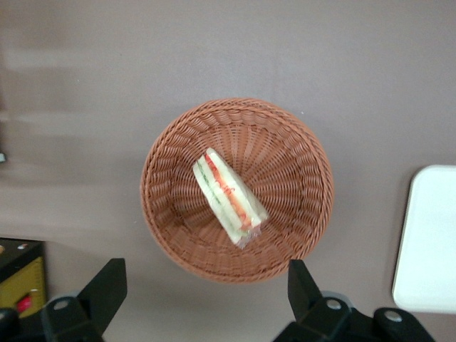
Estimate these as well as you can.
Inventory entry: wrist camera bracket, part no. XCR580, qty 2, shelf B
Prompt: how much do we shift the wrist sideways to center the fingers on the basket at pixel <171, 142>
Measure in mm. Use a full sentence.
Response: The lateral shift required before the jaws line up with the basket at pixel <171, 142> is 75 mm left.

Prompt: How far should I advance the hand so its fingertips are level with the basket at pixel <171, 142>, in mm? Use a full sentence.
Response: Projected onto the approach axis, the distance from the fingertips to the basket at pixel <171, 142> comes to 267 mm.

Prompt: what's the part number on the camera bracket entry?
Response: The part number for the wrist camera bracket is XCR580.

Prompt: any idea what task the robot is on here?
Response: It looks like a pick or place task with the sandwich and the round container.

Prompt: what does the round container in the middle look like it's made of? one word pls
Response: Wicker

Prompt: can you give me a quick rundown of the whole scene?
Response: Top-down view of a plain grey surface with a round woven basket in the middle holding a wedge-shaped sandwich. There's a white rounded-corner object at the right edge and a yellow and black item at the lower left. Black gripper fingers poke in from the bottom.

